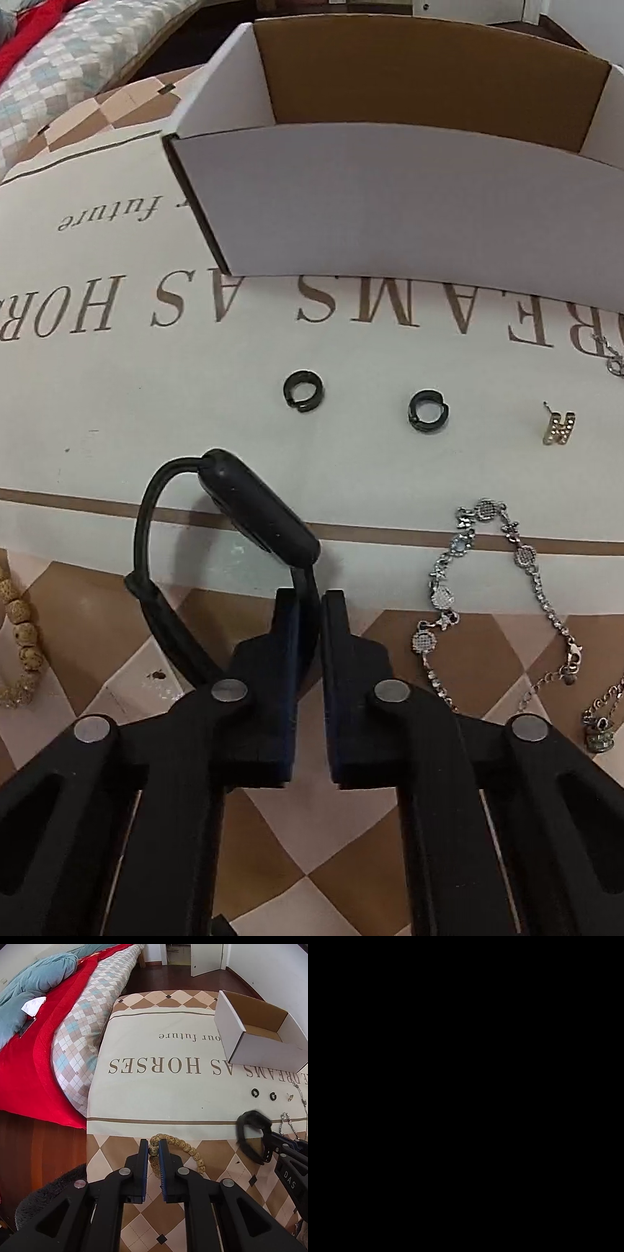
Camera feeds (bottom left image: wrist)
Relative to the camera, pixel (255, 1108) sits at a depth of 17.7 cm.
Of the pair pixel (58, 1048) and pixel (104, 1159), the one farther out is pixel (58, 1048).
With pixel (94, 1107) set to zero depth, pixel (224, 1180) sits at -14.1 cm.
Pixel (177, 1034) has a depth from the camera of 23.9 cm.
